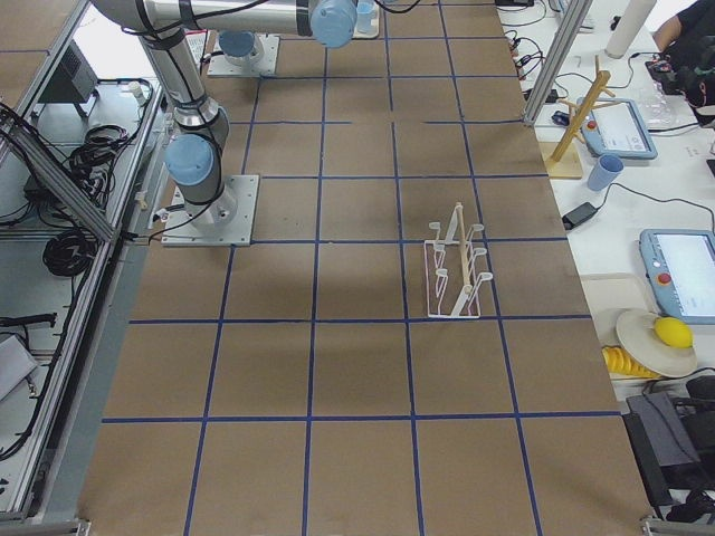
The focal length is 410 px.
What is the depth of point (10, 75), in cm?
150.9
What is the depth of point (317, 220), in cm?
121.8
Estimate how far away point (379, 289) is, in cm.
110.6
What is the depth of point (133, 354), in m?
1.025
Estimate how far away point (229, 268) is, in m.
1.142
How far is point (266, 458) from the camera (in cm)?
90.7
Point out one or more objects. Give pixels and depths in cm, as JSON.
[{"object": "aluminium frame post", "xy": [573, 22], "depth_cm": 110.0}, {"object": "white wire cup rack", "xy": [454, 279], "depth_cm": 111.5}, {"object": "yellow lemon", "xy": [673, 331], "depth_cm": 104.2}, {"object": "wooden mug tree stand", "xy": [562, 158], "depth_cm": 140.6}, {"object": "blue cup on desk", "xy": [608, 166], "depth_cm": 131.0}, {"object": "black power adapter", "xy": [587, 210], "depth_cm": 130.3}]
